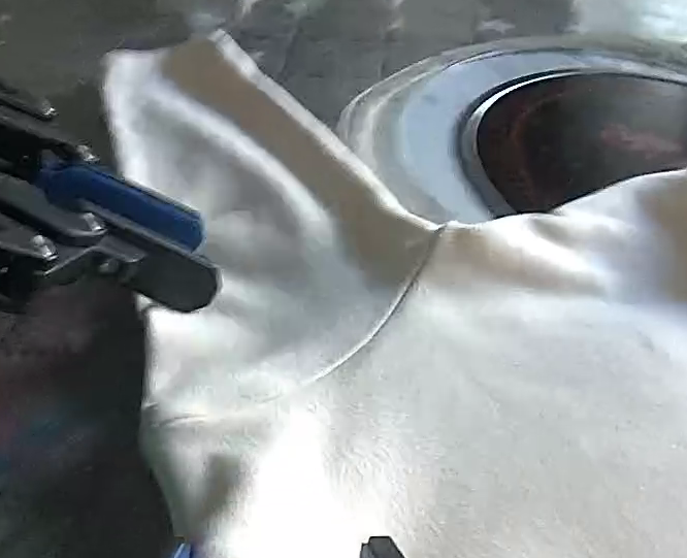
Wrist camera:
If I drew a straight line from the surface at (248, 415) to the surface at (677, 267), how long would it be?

17.4 centimeters

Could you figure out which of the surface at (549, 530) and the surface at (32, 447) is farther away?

the surface at (32, 447)

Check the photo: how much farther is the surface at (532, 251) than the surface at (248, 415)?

6.4 centimeters

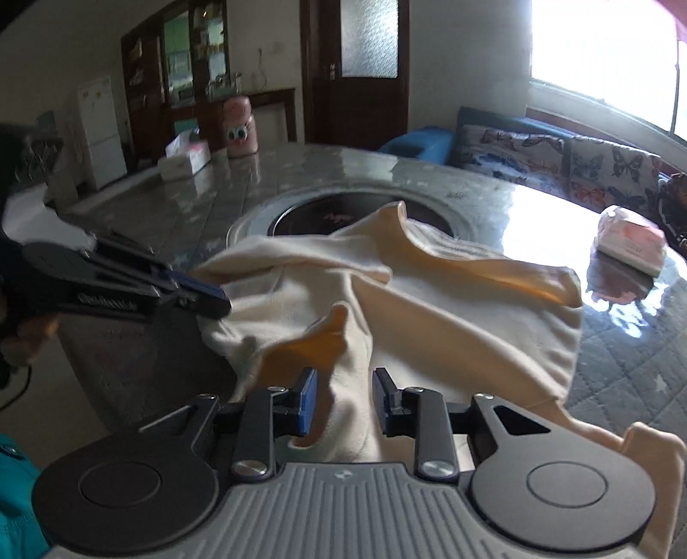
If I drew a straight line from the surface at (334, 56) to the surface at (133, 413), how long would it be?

277.3 centimeters

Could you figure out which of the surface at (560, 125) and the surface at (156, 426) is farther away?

the surface at (560, 125)

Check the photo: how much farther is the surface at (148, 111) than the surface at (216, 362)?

290.5 centimeters

